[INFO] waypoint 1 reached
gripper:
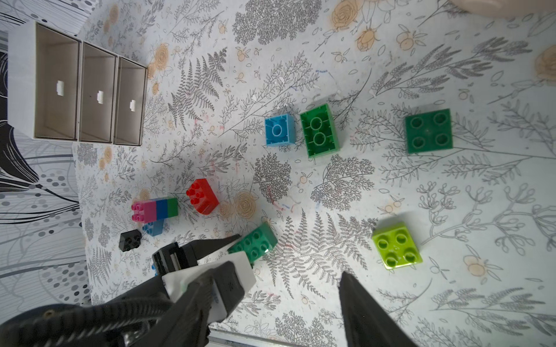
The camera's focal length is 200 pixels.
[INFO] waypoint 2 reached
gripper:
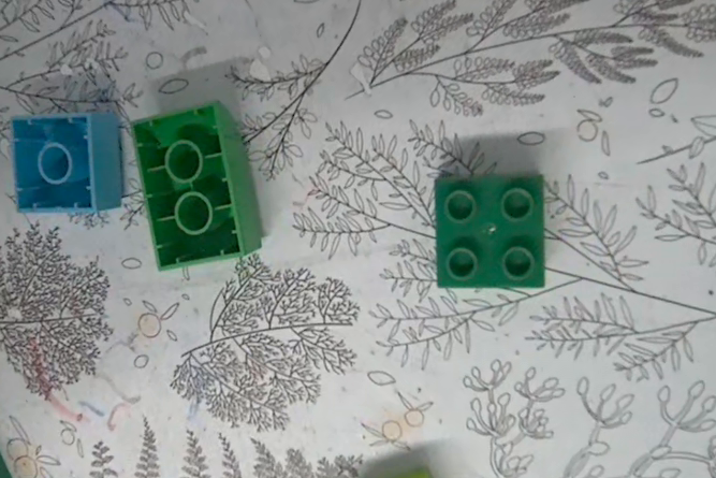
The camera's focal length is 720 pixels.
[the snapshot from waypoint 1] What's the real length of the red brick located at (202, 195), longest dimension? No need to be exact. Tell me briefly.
Somewhere around 52 mm.

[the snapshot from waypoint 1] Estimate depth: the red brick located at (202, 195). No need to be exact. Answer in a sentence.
The camera is 301 mm from the red brick located at (202, 195).

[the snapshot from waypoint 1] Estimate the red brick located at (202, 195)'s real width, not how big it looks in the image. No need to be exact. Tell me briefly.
Close to 37 mm.

